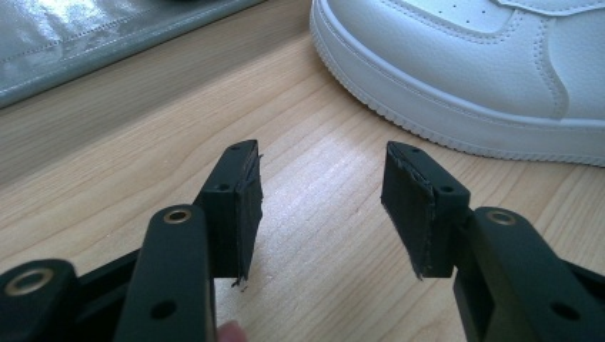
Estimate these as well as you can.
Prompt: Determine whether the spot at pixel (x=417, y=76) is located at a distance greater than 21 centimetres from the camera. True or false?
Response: false

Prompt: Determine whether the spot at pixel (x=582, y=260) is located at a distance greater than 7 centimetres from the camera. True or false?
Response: true

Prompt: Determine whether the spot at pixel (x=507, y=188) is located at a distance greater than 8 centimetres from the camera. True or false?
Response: true

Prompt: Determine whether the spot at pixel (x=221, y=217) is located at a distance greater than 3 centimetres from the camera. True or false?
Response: true

